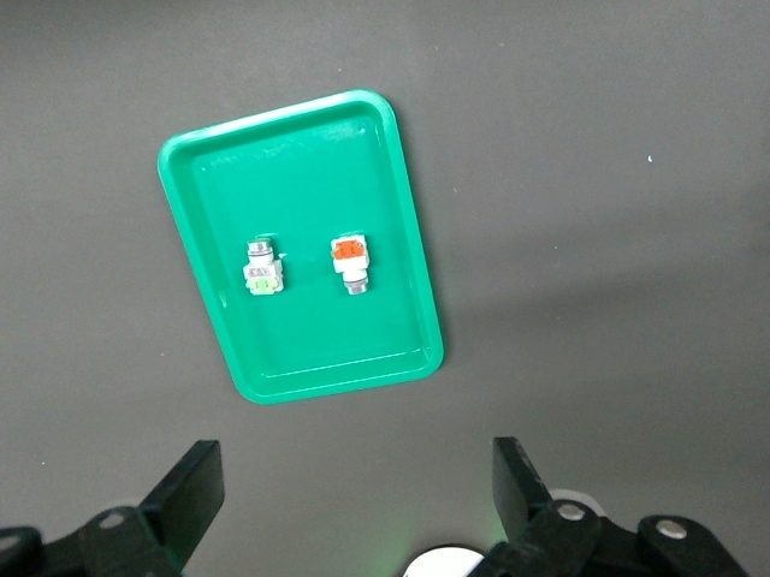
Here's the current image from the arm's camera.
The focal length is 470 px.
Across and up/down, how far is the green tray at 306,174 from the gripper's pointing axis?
It's 8.2 cm left and 16.3 cm up in the gripper's frame.
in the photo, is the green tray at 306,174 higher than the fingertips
Yes.
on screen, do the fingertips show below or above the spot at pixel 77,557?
In the picture, the fingertips are above the spot at pixel 77,557.
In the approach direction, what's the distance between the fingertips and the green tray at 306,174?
I'd say 37.2 cm.
